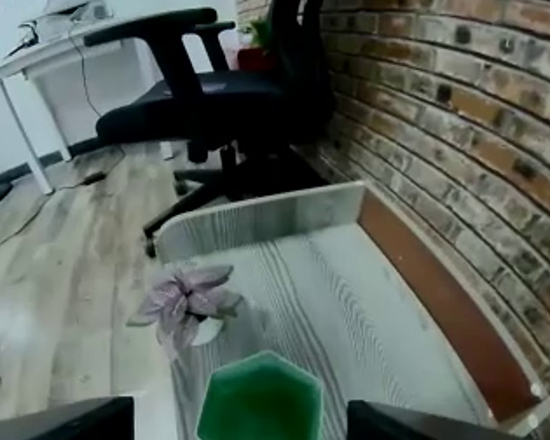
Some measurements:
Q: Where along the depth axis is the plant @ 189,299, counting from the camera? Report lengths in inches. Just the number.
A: 8.0
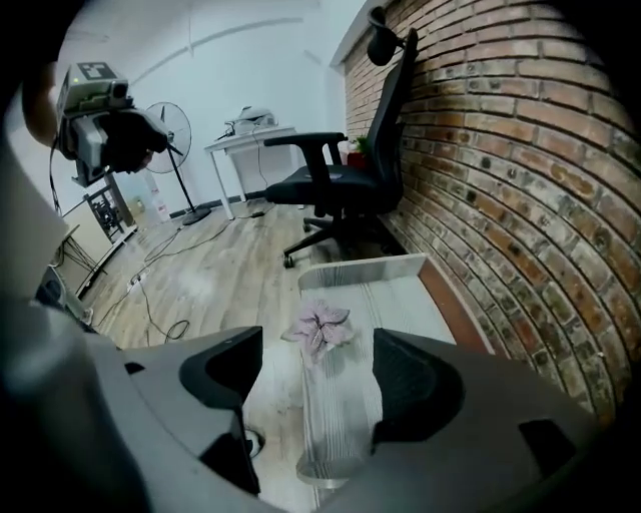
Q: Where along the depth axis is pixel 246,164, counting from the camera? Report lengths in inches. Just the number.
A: 62.7
